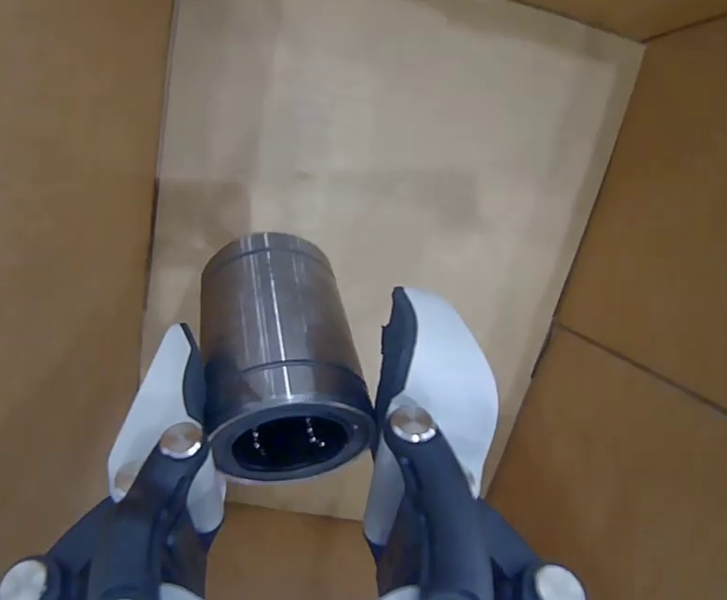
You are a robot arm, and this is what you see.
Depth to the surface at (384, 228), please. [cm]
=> 22.8 centimeters
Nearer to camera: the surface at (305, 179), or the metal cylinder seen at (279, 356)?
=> the metal cylinder seen at (279, 356)
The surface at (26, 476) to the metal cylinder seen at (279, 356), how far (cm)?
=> 8.7 centimeters
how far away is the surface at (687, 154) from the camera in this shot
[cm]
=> 19.7 centimeters
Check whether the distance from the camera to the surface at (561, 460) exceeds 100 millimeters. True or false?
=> true
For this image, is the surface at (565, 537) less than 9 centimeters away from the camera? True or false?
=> false
